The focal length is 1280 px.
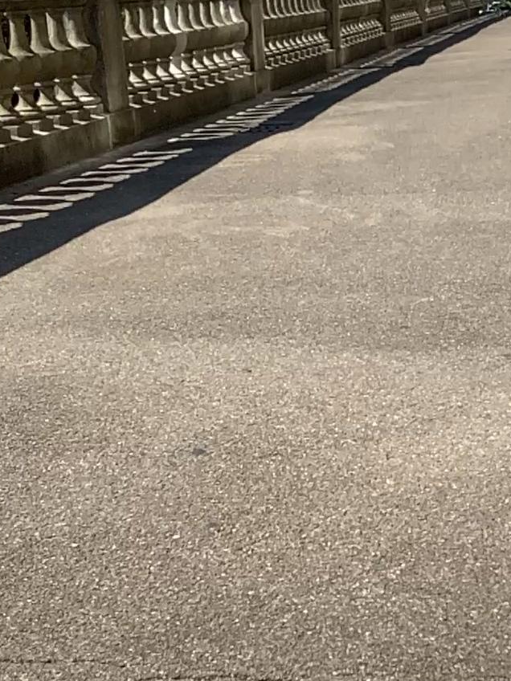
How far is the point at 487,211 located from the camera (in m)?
4.88

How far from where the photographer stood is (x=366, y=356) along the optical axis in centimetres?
320

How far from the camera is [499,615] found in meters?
1.87

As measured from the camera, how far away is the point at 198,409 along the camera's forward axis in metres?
2.91

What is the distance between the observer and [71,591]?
2.07 meters

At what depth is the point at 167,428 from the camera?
2805 mm

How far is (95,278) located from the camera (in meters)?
4.34

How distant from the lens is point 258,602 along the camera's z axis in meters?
1.98

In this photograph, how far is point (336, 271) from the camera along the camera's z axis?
413 cm
